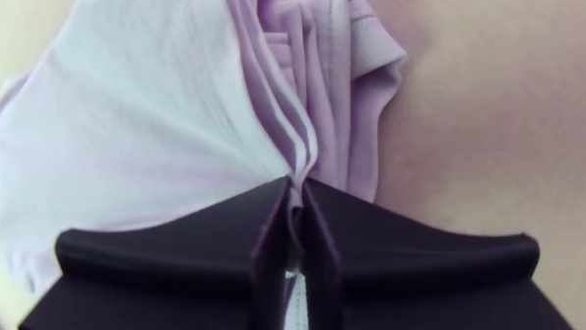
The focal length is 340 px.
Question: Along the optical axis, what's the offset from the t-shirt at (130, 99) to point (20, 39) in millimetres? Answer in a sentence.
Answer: Point (20, 39) is farther by 141 mm.

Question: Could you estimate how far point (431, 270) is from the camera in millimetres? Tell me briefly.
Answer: 39 mm, roughly.

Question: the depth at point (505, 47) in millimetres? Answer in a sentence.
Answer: It's roughly 107 mm from the lens.

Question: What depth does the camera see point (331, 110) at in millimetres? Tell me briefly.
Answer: Estimated at 118 mm.

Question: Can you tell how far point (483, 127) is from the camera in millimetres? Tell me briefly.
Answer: Depth: 112 mm.

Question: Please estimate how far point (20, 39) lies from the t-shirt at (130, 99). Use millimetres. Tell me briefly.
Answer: Straight line: 306 mm.

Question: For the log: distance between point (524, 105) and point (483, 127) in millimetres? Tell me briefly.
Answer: approx 19 mm

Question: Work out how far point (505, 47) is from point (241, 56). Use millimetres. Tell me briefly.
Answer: Roughly 101 mm in a straight line.

